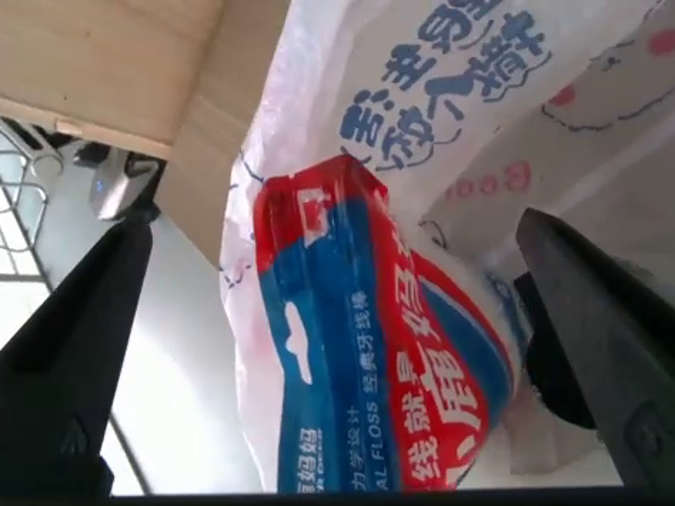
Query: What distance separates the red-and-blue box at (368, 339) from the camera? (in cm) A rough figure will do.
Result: 17 centimeters
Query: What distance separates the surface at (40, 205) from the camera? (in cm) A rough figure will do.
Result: 258 centimeters
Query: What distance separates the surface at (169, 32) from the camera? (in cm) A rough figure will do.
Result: 45 centimeters
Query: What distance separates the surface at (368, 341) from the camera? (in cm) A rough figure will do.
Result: 17 centimeters
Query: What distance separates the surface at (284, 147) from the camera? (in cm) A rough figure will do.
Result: 18 centimeters
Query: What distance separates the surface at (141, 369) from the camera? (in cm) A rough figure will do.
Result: 184 centimeters
